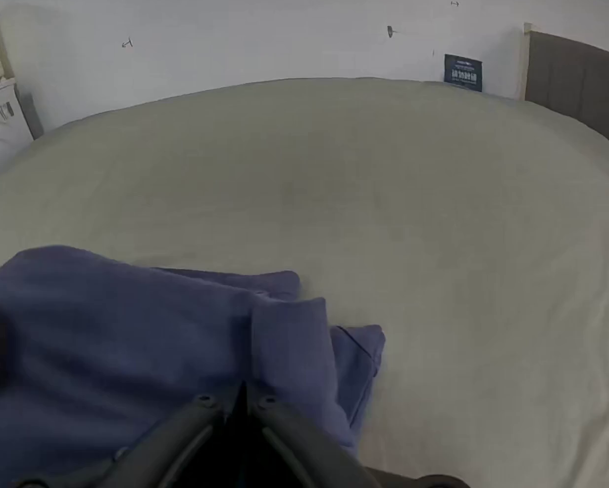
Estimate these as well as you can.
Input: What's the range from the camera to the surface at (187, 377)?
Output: Looks like 10.0 centimeters.
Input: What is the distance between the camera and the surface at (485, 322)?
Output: Close to 13.8 centimeters.
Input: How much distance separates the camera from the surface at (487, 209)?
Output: The surface at (487, 209) sits about 21.8 centimeters away.
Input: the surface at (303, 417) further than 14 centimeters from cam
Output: No
